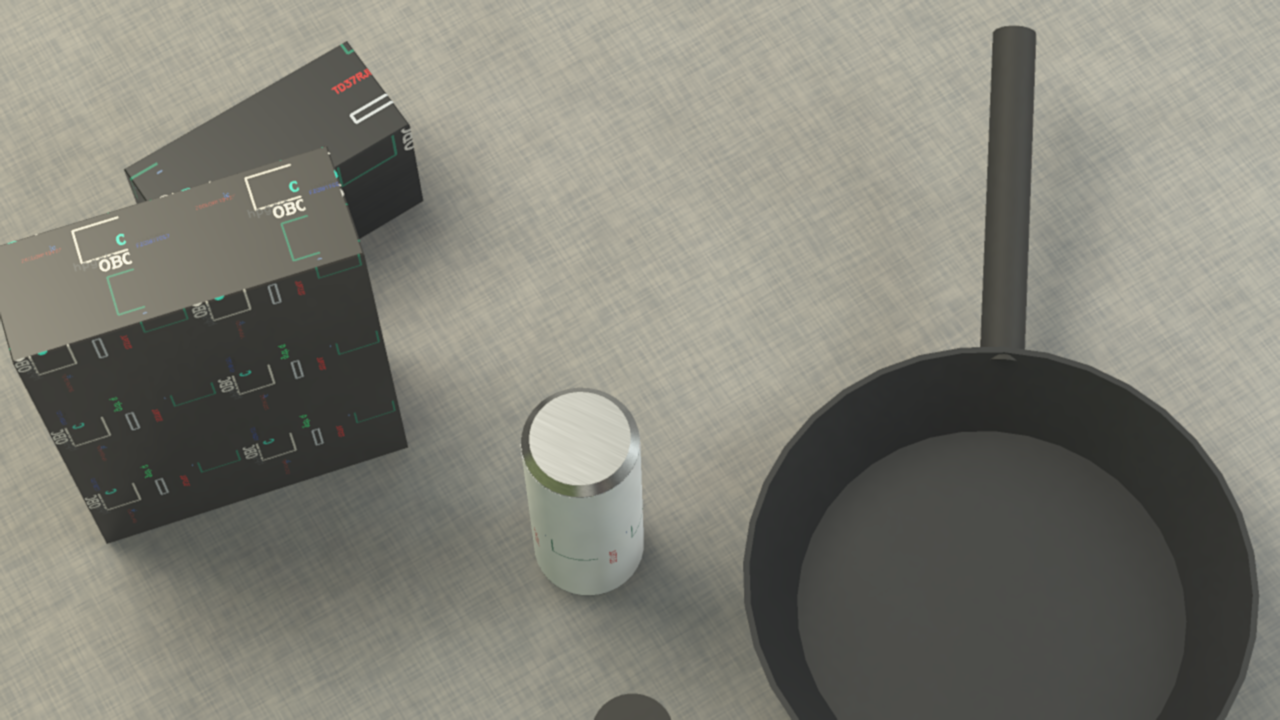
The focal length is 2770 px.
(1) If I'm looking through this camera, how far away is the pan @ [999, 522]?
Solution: 4.4 ft
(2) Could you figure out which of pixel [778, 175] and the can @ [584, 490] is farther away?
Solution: Pixel [778, 175]
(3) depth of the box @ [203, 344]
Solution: 4.0 ft
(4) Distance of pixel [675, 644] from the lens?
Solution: 4.4 ft
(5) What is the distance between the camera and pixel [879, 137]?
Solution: 4.7 ft
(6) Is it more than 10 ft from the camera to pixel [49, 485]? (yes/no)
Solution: No
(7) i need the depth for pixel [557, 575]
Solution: 4.3 ft
